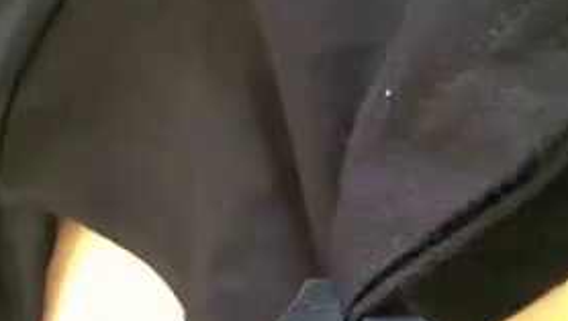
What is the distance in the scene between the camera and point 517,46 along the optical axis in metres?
0.118

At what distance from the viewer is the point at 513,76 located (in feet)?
0.384

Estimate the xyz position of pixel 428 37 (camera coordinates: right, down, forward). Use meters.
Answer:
(0.026, -0.022, 0.122)

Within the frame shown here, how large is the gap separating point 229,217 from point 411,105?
0.160 ft

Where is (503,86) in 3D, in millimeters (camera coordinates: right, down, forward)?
(38, -13, 117)

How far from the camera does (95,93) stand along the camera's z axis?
175 mm

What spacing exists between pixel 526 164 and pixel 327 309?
4.6 cm

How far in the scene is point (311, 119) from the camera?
136mm

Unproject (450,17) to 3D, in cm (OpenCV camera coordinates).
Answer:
(3.0, -2.5, 12.1)

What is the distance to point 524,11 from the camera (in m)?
0.118

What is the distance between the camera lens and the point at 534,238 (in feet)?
0.411

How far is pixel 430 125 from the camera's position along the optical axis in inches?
4.69

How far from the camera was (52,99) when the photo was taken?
0.587 feet

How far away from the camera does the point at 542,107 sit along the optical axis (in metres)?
0.115
